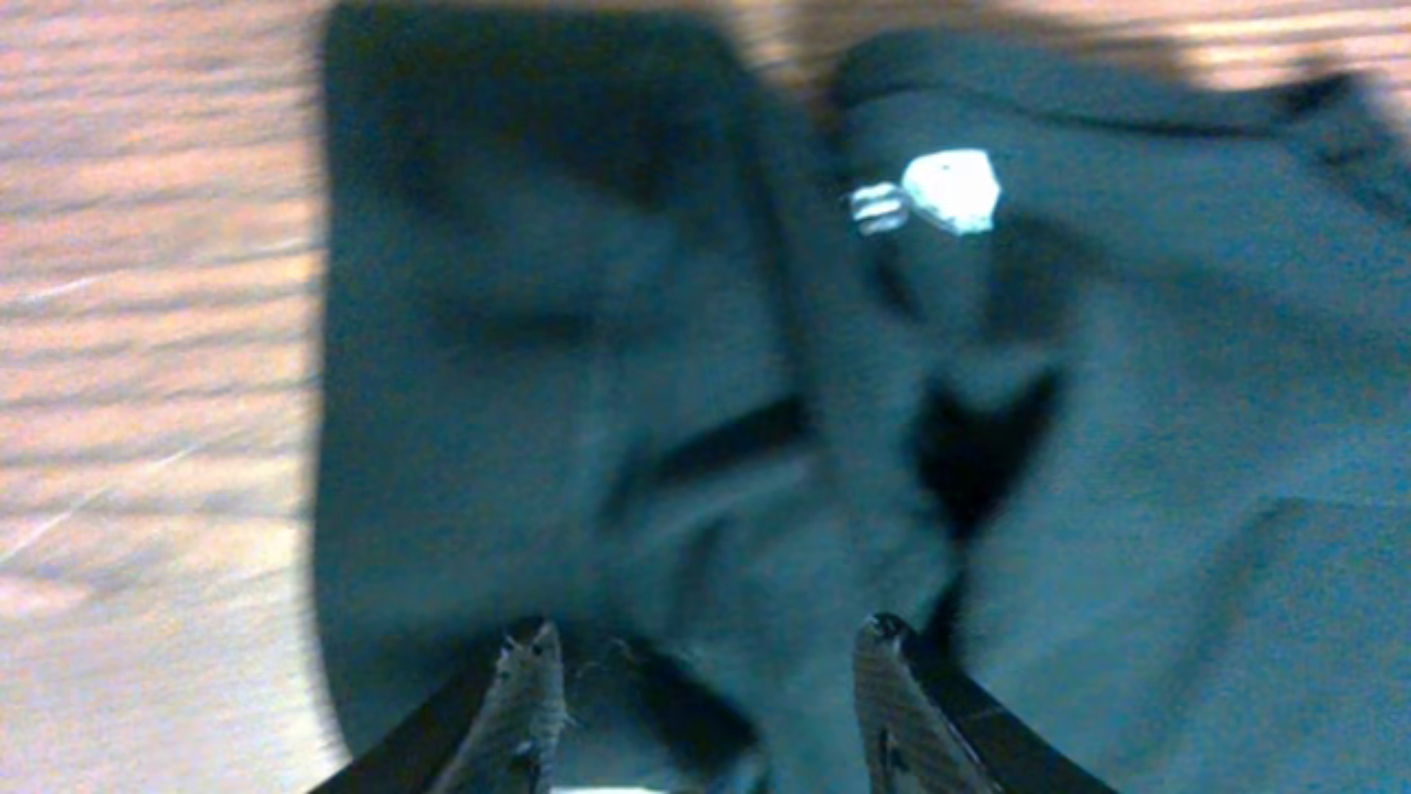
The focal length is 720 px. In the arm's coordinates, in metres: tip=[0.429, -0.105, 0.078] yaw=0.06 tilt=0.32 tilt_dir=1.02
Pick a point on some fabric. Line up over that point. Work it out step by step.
Fabric: at (717, 426)
Going straight down, the gripper lands at: (645, 471)
Offset right in the image ≈ 0.018 m
Offset up in the image ≈ 0.011 m
Image right, in the arm's axes = (cos(yaw), sin(yaw)) = (cos(0.06), sin(0.06)) = (0.998, 0.060)
Image up, in the arm's axes = (-sin(yaw), cos(yaw)) = (-0.060, 0.998)
Move = offset right · image right + offset up · image up = 0.018 · (0.998, 0.060) + 0.011 · (-0.060, 0.998) = (0.017, 0.012) m
Goal = tip + move = (0.429, -0.105) + (0.017, 0.012) = (0.446, -0.093) m
Distance to move = √(0.017² + 0.012²) = 0.021 m
Lined up to begin with (within 0.02 m)? 0.021 ≥ 0.02, so no
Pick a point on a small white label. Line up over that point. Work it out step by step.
Small white label: at (949, 179)
Going straight down, the gripper lands at: (645, 471)
Offset right in the image ≈ 0.065 m
Offset up in the image ≈ 0.069 m
Image right, in the arm's axes = (cos(yaw), sin(yaw)) = (cos(0.06), sin(0.06)) = (0.998, 0.060)
Image up, in the arm's axes = (-sin(yaw), cos(yaw)) = (-0.060, 0.998)
Move = offset right · image right + offset up · image up = 0.065 · (0.998, 0.060) + 0.069 · (-0.060, 0.998) = (0.061, 0.073) m
Goal = tip + move = (0.429, -0.105) + (0.061, 0.073) = (0.490, -0.032) m
Distance to move = √(0.061² + 0.073²) = 0.095 m
Lined up to begin with (within 0.02 m)? 0.095 ≥ 0.02, so no
